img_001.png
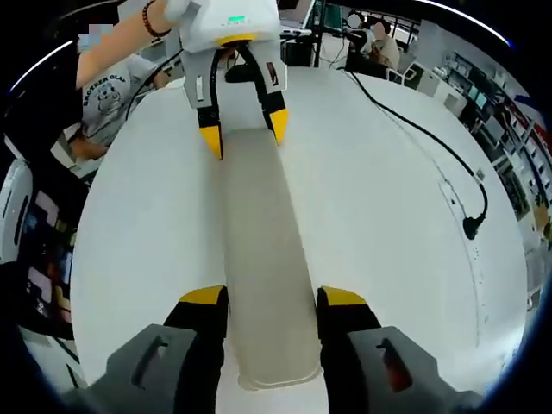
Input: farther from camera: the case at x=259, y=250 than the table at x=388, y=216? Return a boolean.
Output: False
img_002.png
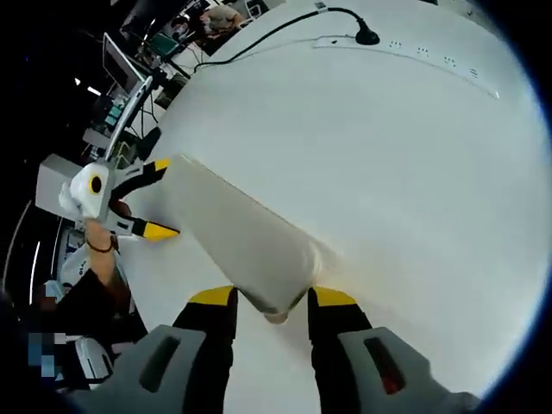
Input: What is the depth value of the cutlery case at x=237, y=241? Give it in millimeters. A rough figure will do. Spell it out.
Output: One hundred twenty-nine millimetres
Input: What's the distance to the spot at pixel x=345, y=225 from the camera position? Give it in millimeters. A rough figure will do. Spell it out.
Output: One hundred twenty-two millimetres
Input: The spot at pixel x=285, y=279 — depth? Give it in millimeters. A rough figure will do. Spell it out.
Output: One hundred thirteen millimetres
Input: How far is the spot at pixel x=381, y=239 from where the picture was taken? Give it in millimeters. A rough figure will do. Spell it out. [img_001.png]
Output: One hundred fifty-six millimetres
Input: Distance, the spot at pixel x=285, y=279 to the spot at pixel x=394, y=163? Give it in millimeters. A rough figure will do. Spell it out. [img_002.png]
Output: One hundred seventeen millimetres
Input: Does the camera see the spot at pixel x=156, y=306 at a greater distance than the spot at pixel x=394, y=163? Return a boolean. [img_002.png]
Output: True
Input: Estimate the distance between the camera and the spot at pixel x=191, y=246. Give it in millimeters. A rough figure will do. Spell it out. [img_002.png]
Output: One hundred ninety-five millimetres
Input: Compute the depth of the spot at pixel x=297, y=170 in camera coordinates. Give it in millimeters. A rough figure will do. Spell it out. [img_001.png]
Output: One hundred ninety-seven millimetres
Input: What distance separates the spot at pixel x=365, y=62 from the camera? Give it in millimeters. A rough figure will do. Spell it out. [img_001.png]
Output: One thousand two hundred ninety-four millimetres
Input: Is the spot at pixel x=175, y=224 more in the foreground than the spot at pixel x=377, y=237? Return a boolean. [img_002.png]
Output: False
